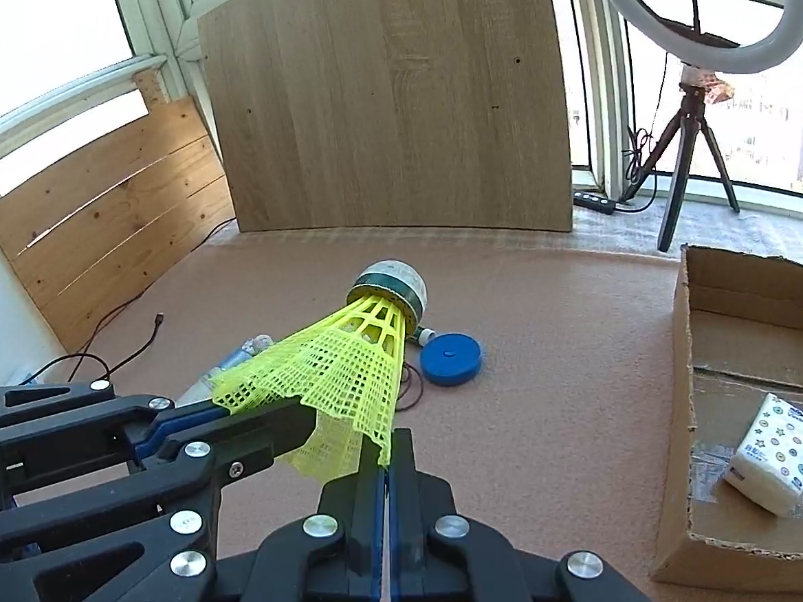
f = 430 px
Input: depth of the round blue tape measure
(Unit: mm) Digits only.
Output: 331
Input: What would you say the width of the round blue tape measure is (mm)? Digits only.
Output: 48
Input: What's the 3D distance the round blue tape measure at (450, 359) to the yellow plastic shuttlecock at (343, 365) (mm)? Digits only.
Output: 220
